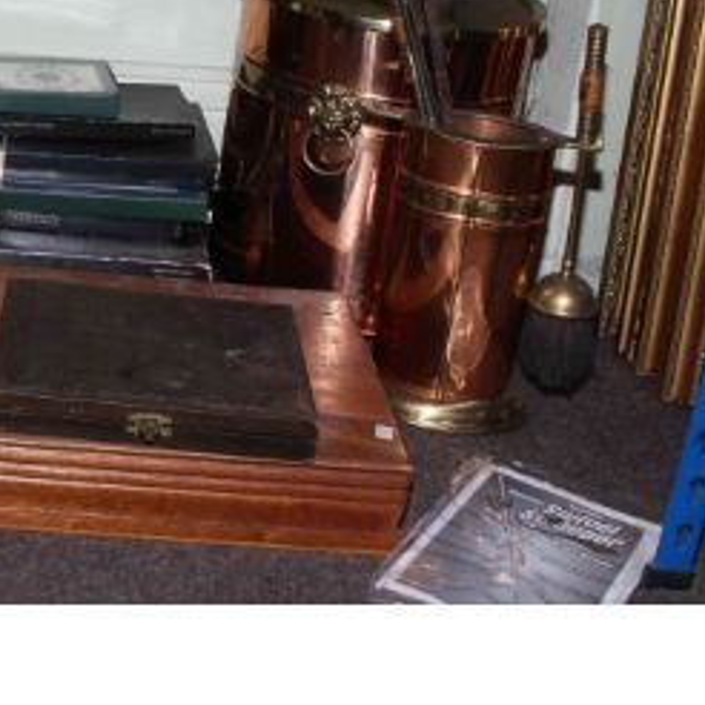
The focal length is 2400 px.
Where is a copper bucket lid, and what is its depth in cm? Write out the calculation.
Position in the image: (359, 15)
Endpoints: (242, 15), (545, 15)
Size in the image = 545 - 242 = 303 px
Physical size ~ 26.2 cm
Distance = focal length * physical size / size in the image = 2400 * 26.2 / 303 = 207.5 cm
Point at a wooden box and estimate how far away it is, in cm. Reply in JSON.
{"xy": [98, 477], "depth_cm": 184.8}
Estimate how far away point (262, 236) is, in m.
2.146
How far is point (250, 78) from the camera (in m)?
2.138
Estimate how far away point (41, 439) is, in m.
1.840
